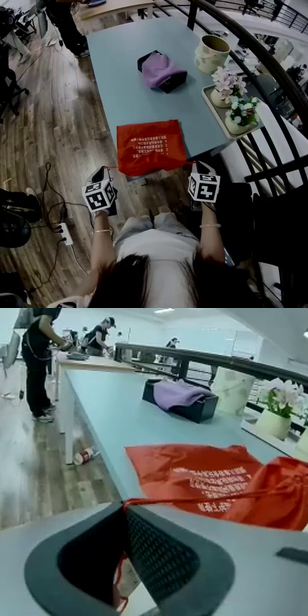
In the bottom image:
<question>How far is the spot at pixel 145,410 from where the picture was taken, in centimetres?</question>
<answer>Around 53.8 cm.</answer>
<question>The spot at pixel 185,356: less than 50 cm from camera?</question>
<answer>No.</answer>
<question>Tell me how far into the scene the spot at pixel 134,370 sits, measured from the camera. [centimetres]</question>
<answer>Around 159.5 cm.</answer>
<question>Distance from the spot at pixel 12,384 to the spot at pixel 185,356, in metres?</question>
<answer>Around 3.311 m.</answer>
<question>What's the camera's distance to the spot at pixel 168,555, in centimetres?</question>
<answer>Around 8.2 cm.</answer>
